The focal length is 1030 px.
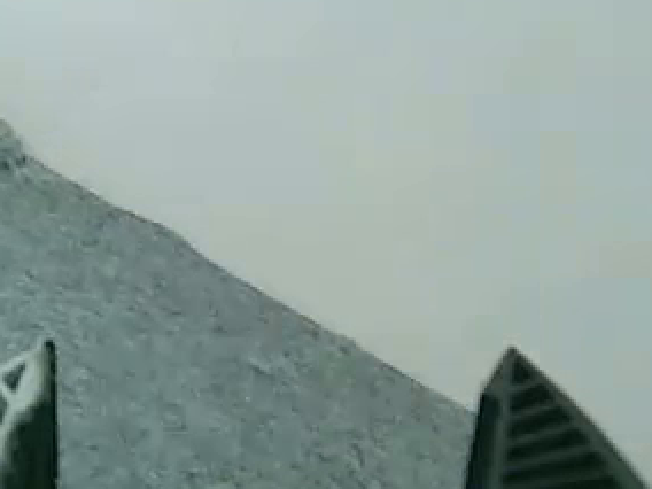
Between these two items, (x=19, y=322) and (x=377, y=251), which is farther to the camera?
(x=377, y=251)

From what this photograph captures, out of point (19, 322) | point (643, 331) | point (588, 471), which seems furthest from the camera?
point (643, 331)

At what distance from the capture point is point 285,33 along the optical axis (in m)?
0.49

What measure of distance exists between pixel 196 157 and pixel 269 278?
0.08 m

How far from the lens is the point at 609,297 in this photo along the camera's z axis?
0.52 metres

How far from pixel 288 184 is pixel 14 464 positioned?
42.5 cm

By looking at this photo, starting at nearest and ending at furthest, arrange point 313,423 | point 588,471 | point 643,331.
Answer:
1. point 588,471
2. point 313,423
3. point 643,331

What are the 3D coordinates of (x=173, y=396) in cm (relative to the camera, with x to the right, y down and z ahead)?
(-6.4, 6.4, 43.3)

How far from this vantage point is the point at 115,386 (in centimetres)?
41.9

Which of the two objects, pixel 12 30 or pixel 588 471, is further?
pixel 12 30

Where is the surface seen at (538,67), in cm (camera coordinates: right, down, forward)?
(9.4, -7.9, 48.1)

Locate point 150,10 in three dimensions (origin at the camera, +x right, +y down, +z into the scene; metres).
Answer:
(-0.085, -0.115, 0.498)

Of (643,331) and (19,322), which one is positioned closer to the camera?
(19,322)

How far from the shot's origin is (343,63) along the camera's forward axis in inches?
19.44

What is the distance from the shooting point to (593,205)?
503 millimetres

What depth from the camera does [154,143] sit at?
526 millimetres

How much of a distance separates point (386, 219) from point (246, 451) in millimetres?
149

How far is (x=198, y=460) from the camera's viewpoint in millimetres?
409

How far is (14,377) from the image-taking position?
11.4cm

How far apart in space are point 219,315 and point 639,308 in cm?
19.8

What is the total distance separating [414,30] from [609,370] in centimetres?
19.3

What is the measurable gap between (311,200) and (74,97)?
13.4 cm

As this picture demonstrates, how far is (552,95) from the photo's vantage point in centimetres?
48.5
